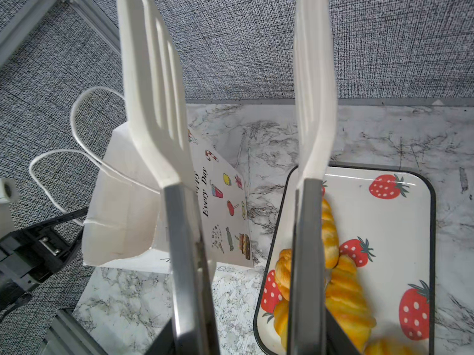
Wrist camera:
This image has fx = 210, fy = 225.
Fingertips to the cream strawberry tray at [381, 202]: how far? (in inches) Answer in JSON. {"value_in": 15.4}
